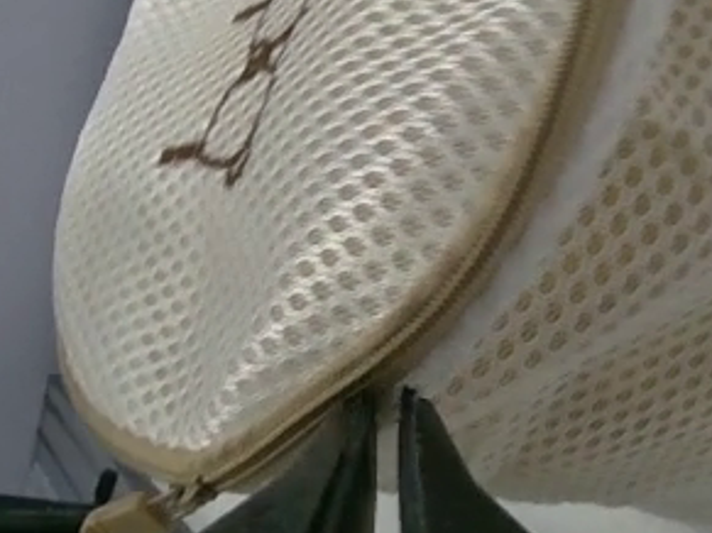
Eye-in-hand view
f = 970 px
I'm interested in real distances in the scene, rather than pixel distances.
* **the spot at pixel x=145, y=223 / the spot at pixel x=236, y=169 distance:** 3 cm
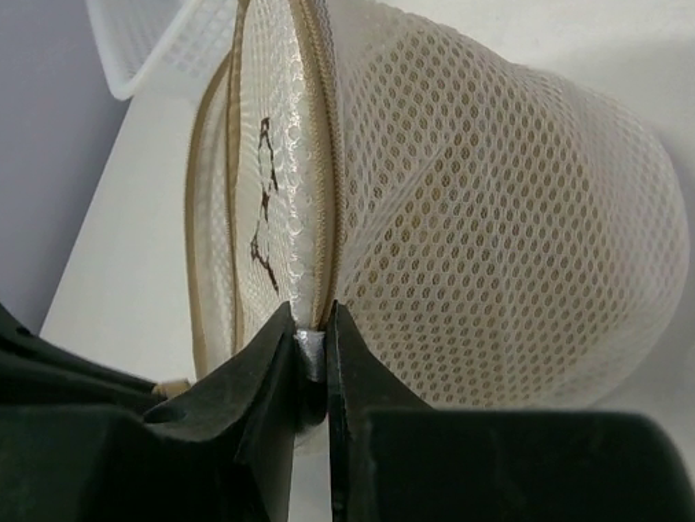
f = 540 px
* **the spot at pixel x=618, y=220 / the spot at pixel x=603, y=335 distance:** 4 cm
